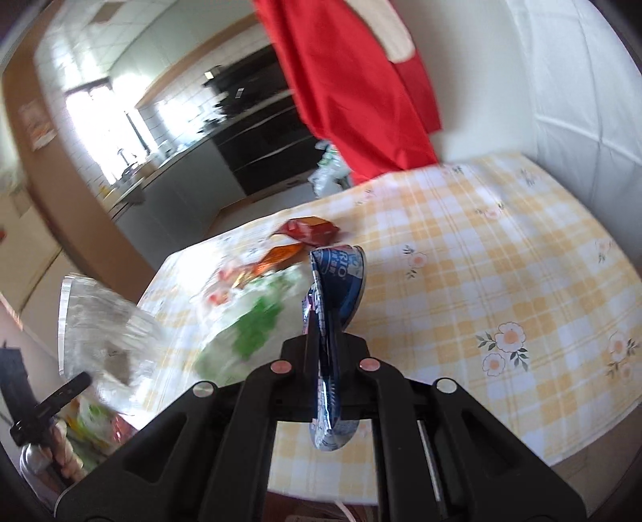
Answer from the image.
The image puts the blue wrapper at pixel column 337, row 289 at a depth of 120 millimeters.
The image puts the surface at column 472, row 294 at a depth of 267 millimeters.
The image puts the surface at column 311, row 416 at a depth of 62 millimeters.
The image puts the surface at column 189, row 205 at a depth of 1859 millimeters.
